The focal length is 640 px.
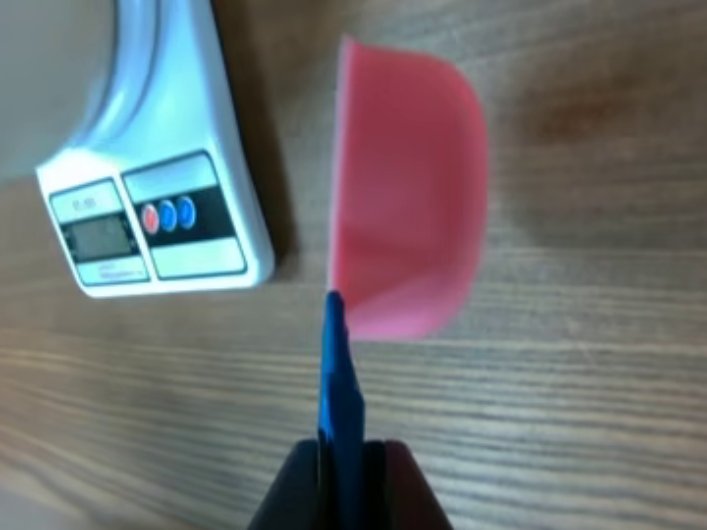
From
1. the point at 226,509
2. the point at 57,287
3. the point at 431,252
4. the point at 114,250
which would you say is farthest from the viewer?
the point at 57,287

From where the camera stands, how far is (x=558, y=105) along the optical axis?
0.636 ft

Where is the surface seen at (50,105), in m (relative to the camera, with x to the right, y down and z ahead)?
(-0.111, -0.058, 0.229)

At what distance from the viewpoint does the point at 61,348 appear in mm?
433

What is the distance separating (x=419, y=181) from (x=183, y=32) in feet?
0.541

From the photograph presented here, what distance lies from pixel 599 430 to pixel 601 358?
2.6 cm

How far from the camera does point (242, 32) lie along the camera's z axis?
26.3 cm

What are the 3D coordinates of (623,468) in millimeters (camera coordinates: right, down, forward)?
(89, 67, 212)

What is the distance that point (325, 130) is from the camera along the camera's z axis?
9.84 inches

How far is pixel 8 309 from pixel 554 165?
0.419 metres

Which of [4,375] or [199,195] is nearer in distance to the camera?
[199,195]

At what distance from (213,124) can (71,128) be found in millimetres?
56

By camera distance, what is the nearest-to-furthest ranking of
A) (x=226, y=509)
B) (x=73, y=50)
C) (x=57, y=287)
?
(x=73, y=50) < (x=226, y=509) < (x=57, y=287)

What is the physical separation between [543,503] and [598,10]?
0.169m

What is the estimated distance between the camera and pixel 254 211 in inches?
10.63

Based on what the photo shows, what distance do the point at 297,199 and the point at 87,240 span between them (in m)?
0.140

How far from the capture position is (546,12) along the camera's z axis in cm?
18.9

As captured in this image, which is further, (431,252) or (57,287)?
(57,287)

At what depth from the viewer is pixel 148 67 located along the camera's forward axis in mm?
260

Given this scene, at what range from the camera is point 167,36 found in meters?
0.256

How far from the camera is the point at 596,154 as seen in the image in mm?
191

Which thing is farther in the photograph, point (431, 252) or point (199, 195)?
point (199, 195)

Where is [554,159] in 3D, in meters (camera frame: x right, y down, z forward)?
(0.063, -0.033, 0.199)
